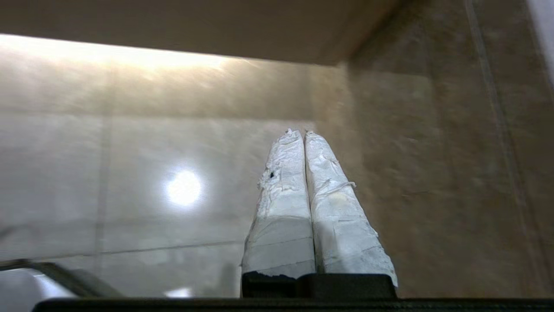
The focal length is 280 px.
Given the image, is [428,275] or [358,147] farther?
[358,147]

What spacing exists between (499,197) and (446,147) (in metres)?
0.101

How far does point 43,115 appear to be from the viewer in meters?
0.677

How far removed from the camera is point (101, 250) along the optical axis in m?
0.652

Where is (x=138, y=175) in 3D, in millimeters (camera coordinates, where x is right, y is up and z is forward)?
(-353, -44, 710)

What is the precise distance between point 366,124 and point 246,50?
12.13 inches

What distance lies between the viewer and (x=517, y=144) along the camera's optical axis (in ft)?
1.090

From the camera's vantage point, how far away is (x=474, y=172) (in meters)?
0.387

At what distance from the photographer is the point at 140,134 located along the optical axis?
73.3 cm

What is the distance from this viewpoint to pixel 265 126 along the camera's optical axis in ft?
2.737

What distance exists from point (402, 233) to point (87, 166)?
725 millimetres

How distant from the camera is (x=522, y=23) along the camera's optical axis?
12.87 inches

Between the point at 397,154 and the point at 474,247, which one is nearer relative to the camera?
the point at 474,247

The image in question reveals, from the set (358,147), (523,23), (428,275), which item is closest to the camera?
(523,23)

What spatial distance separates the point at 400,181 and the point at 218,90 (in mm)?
556

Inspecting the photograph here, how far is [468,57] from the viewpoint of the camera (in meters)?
0.392

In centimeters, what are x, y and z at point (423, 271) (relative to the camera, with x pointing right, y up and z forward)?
(24.9, -19.5, 47.6)

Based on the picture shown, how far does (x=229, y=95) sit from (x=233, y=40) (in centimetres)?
27.6

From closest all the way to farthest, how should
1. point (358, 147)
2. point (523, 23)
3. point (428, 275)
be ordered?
1. point (523, 23)
2. point (428, 275)
3. point (358, 147)

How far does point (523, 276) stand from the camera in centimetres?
33.2

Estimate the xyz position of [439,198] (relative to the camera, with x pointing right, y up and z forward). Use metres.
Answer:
(0.258, -0.064, 0.444)

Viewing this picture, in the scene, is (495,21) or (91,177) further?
(91,177)

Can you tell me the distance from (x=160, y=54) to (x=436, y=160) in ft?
2.443
